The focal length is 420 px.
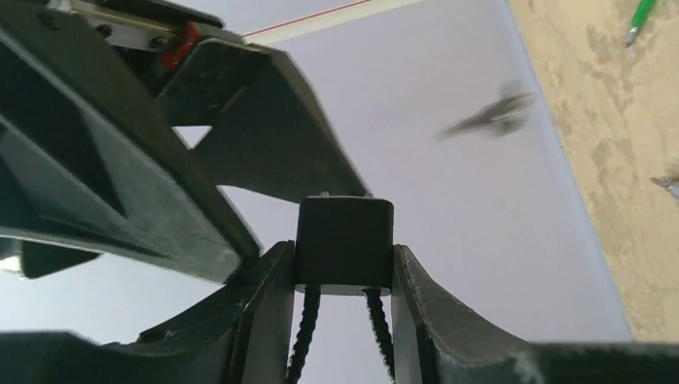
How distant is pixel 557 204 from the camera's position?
742mm

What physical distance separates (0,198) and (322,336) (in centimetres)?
65.8

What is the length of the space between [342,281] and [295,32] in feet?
1.74

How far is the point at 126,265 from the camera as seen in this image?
75.9cm

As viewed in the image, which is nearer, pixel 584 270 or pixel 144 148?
pixel 144 148

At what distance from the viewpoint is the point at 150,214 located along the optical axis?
10.9 centimetres

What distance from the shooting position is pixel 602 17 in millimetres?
510

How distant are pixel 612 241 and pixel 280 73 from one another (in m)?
0.68

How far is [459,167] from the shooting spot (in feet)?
2.50

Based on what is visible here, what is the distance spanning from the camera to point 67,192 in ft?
0.39

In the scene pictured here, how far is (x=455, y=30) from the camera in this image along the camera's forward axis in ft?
2.59

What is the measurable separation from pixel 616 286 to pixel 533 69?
1.326 feet

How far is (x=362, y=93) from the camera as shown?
2.587 feet

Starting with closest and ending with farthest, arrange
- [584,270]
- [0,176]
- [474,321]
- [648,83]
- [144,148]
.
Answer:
[474,321] < [144,148] < [0,176] < [648,83] < [584,270]

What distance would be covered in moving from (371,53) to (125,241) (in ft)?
2.44

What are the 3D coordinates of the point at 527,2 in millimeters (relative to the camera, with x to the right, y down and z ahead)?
(317, -320, 674)

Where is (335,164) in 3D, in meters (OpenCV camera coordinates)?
(-0.002, -0.011, 0.170)

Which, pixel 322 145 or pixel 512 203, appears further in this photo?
pixel 512 203

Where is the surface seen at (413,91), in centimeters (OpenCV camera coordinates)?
(14.2, -19.0, 78.3)

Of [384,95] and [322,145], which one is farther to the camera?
[384,95]

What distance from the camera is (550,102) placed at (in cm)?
70.8

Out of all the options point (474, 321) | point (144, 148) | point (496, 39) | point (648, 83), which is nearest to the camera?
point (474, 321)

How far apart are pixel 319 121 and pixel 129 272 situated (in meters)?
0.71
